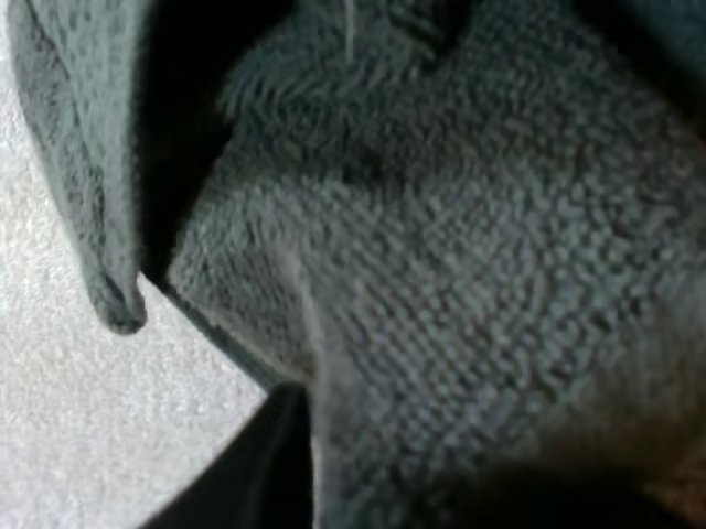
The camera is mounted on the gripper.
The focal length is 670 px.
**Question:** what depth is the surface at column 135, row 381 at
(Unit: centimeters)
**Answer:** 20.0

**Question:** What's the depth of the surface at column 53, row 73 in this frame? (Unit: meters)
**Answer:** 0.148

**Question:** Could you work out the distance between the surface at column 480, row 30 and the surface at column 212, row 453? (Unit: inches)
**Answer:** 5.2

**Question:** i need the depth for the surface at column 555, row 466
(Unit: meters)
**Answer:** 0.081

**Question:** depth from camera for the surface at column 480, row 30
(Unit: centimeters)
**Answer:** 9.4

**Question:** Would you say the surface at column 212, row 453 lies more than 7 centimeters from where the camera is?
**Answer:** Yes

